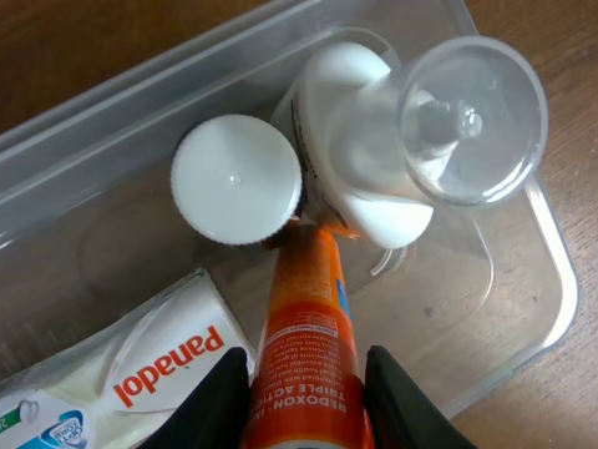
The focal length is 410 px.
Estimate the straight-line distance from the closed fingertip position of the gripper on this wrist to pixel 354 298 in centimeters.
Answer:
13.2

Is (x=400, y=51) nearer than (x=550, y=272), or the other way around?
(x=400, y=51)

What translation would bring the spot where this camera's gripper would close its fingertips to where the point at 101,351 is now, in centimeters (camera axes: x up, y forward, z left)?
(-2.0, 7.9, 8.6)

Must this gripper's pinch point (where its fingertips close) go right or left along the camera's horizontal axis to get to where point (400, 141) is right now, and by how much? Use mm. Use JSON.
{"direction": "right", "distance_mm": 17}

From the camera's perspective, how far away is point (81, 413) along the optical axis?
17.2 centimetres

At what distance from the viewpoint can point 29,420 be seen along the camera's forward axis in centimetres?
16.9

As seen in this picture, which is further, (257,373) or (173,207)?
(173,207)

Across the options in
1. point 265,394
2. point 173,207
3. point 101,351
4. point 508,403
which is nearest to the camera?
point 265,394

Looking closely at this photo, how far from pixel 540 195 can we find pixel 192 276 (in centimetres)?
20.3

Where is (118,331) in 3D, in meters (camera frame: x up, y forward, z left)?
(-0.047, 0.179, 0.079)

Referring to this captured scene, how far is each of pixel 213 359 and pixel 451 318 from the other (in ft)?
0.454

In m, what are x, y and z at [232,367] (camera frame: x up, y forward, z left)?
(-0.029, 0.083, 0.014)

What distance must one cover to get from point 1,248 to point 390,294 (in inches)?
7.74

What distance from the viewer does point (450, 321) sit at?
234mm

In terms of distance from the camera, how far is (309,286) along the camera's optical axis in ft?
0.351

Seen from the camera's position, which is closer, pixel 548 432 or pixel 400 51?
pixel 400 51

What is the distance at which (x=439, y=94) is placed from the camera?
0.236ft

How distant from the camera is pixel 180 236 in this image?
20.5 cm

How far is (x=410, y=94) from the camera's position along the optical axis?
2.86 inches

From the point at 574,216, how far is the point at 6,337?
318 millimetres

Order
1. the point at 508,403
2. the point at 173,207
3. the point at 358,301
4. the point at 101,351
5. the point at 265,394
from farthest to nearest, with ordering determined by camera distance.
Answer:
the point at 508,403 > the point at 358,301 > the point at 173,207 > the point at 101,351 > the point at 265,394

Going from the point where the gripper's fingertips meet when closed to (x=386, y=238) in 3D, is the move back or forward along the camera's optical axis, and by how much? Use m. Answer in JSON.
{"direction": "forward", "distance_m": 0.024}

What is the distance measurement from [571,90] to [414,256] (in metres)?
0.136

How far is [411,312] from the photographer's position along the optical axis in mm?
230

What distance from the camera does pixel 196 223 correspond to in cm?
9.2

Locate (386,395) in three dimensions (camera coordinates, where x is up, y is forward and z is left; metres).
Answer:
(-0.030, 0.071, -0.016)

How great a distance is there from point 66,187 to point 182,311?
0.082m
